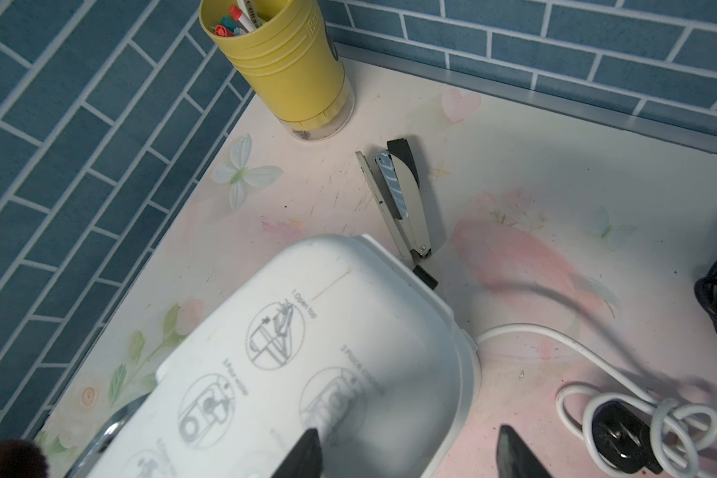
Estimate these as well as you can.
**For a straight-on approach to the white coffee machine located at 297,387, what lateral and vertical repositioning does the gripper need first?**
Left: 3.6 cm, up: 0.4 cm.

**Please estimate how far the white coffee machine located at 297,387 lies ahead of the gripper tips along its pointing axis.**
Around 1.5 cm.

